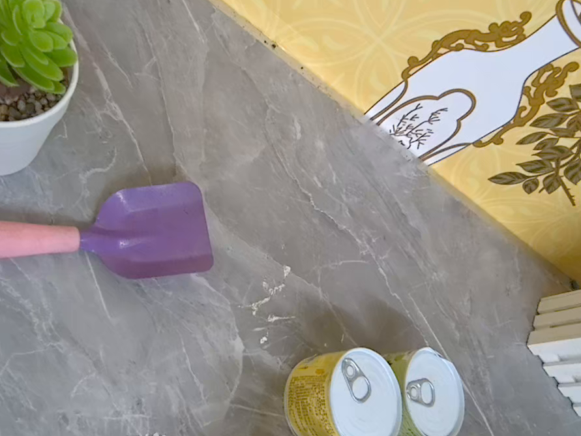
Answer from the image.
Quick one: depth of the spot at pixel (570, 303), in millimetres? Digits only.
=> 611
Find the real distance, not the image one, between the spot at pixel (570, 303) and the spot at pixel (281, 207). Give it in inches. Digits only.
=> 16.9
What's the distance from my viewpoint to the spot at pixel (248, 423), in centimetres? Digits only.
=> 33.9
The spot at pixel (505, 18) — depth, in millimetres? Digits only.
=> 469
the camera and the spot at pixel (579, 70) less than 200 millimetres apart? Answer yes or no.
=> no
